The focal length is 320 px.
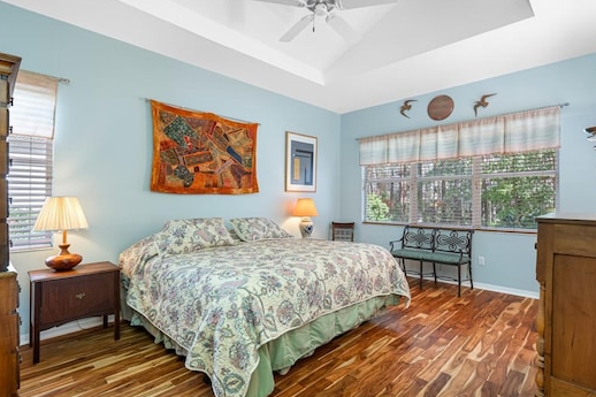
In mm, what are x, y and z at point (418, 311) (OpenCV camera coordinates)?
(1226, 1152, 3211)

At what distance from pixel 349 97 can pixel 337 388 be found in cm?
391

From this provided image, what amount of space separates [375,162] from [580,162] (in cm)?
243

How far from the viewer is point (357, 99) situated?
190 inches

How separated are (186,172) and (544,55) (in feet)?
13.2

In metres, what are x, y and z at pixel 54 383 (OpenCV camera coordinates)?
(-1.51, 1.15, 1.94)

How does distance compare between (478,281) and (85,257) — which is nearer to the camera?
(85,257)

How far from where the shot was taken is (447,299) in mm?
3575

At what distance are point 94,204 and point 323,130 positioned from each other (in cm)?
351

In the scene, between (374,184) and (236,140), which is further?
(374,184)

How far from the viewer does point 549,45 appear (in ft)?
10.4

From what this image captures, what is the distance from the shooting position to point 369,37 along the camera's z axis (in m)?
3.72

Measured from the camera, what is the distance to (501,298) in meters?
3.61

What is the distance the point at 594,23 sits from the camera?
2.80 m

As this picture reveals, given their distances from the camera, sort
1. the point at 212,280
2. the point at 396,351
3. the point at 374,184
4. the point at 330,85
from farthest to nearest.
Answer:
the point at 374,184 → the point at 330,85 → the point at 396,351 → the point at 212,280

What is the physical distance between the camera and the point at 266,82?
13.5 feet

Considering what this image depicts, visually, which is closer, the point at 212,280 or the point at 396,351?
the point at 212,280

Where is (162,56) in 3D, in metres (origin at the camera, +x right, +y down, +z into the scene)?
(-1.43, -1.49, 3.37)

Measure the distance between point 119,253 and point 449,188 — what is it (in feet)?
13.4

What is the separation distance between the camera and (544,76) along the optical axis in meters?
3.62

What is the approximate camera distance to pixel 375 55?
12.1 ft

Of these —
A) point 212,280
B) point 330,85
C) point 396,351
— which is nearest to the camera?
point 212,280

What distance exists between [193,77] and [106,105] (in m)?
1.02
